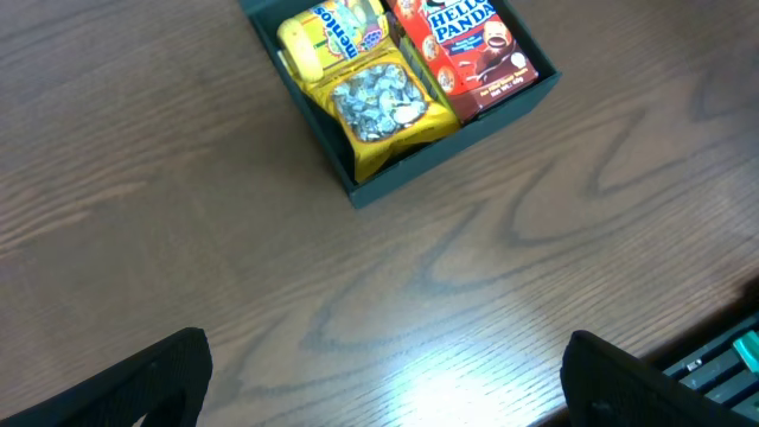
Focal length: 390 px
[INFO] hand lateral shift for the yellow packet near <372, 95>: left by 9 millimetres
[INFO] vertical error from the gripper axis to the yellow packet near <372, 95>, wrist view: up by 15 millimetres
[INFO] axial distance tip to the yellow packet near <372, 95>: 293 millimetres
